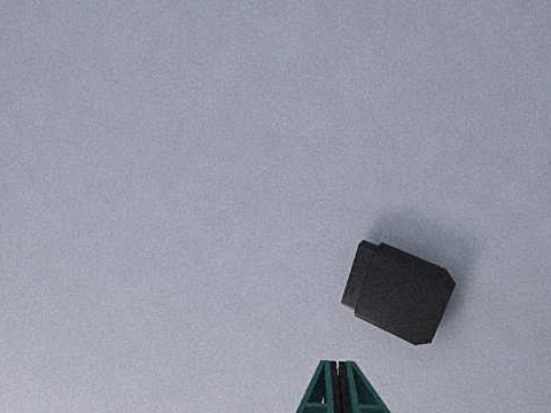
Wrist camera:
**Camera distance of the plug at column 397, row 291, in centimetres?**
20.4 cm

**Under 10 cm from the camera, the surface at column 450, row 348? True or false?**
false

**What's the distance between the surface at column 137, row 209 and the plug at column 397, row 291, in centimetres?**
16.6 cm

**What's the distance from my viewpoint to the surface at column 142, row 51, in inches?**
10.1 in

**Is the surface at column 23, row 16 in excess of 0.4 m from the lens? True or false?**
false

